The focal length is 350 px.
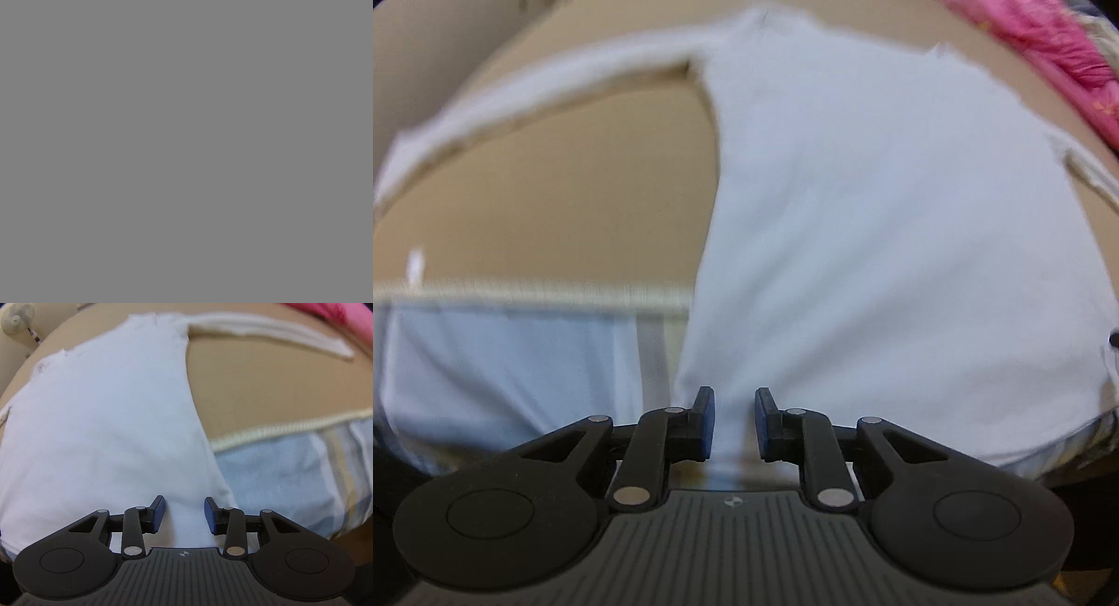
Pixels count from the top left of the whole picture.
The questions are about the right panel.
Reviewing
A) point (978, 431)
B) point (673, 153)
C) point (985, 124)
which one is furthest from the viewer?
point (985, 124)

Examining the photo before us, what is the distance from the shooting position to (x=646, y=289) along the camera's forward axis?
0.564 ft

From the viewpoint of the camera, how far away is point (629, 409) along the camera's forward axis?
15.3 centimetres

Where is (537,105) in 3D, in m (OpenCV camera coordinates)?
(-0.178, -0.180, 0.228)

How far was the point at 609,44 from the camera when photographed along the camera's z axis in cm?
28.0

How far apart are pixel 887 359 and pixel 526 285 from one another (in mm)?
201

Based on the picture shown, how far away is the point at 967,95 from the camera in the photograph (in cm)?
28.5

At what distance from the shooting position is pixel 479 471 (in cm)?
5.5

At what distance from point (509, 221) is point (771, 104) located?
0.20m

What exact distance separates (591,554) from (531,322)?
0.503 ft

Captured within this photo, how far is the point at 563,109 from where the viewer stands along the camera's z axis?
8.87 inches

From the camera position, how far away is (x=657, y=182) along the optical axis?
0.19 meters

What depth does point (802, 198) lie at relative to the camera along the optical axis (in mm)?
197

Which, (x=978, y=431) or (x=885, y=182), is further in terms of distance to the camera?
(x=885, y=182)

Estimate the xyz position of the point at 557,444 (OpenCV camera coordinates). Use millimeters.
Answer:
(-48, 36, 79)

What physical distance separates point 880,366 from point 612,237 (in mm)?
157

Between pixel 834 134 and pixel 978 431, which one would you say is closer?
pixel 978 431

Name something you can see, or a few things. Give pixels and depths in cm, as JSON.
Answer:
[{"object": "white long-sleeved shirt", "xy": [886, 224], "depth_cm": 18.8}]
